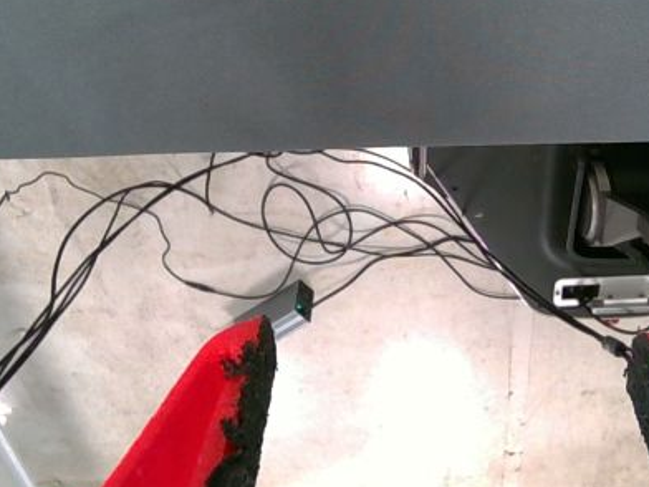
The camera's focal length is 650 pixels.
Pixel column 345, row 290 is how far from the camera? No need to be exact.
about 1.5 m
Pixel column 169, row 317 is how far from the camera? No need to be exact.
about 1.5 m
Pixel column 216, row 81 is how far from the camera? No need to be exact.
about 0.2 m
